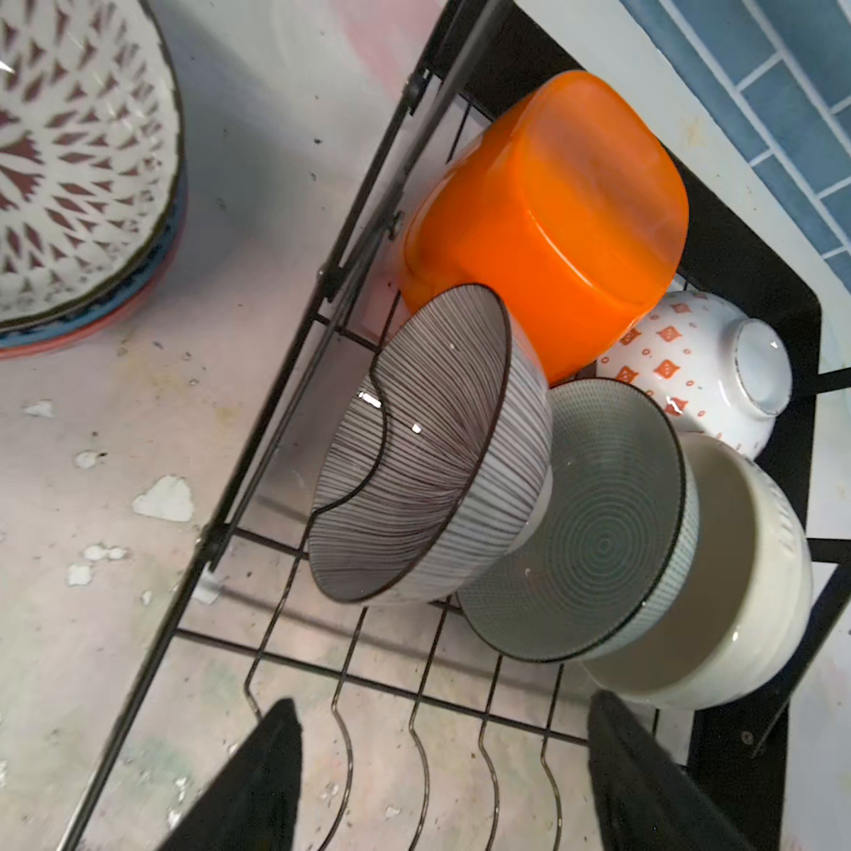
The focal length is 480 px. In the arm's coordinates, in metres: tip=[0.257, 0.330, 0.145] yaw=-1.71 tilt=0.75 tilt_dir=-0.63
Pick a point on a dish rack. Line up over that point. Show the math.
Dish rack: pixel (732, 757)
Where the gripper would land: (314, 619)
Gap right in the image: about 0.212 m
Gap up in the image: about -0.073 m
Image right, in the arm's axes = (cos(yaw), sin(yaw)) = (cos(-1.71), sin(-1.71)) = (-0.139, -0.990)
Image up, in the arm's axes = (-sin(yaw), cos(yaw)) = (0.990, -0.139)
Move = gap right * image right + gap up * image up = 0.212 * (-0.139, -0.990) + (-0.073) * (0.990, -0.139) = (-0.102, -0.200) m
Target = tip + move = (0.257, 0.330) + (-0.102, -0.200) = (0.155, 0.130) m
Length of the move = sqrt((-0.102)^2 + (-0.200)^2) = 0.225 m
Lined up before moving (within 0.02 m)? 0.225 >= 0.02, so no
